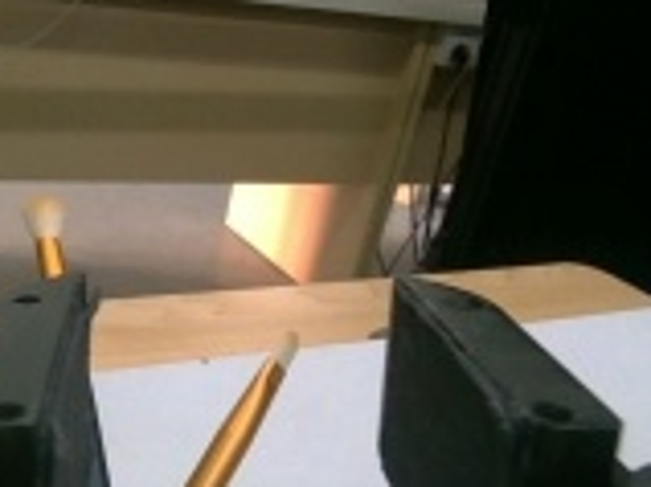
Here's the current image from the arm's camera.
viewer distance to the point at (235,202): 94.0 inches.
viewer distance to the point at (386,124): 74.6 inches.
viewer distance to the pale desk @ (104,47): 58.8 inches.
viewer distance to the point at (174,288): 78.8 inches.
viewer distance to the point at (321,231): 81.2 inches.
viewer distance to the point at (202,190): 104.1 inches.
